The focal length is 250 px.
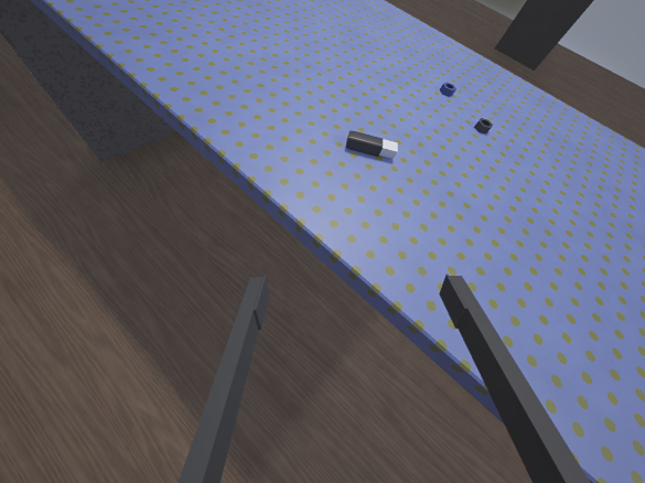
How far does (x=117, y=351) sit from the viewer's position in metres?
0.82

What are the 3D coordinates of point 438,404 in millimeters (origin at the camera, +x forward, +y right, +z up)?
(906, 409, -573)

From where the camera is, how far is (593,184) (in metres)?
0.34

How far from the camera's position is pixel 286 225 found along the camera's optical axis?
0.24 metres

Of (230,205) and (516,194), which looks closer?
(516,194)

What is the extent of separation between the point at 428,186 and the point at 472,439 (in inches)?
40.31

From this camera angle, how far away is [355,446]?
81.0 centimetres

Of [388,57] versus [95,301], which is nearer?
[388,57]

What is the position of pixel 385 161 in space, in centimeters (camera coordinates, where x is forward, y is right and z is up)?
(28.3, 7.1, 9.1)

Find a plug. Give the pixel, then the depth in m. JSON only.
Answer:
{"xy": [371, 145], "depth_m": 0.270}

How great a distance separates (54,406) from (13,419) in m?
0.09

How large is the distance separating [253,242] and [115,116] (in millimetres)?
760

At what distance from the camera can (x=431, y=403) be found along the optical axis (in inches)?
35.58

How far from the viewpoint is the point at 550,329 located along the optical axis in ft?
0.72

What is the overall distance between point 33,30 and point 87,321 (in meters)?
0.88

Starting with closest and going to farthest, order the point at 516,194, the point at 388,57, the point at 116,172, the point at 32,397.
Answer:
the point at 516,194, the point at 388,57, the point at 32,397, the point at 116,172

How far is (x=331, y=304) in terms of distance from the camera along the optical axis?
3.296 feet

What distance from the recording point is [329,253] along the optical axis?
0.724ft

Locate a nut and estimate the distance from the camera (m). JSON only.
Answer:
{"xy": [483, 126], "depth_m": 0.337}
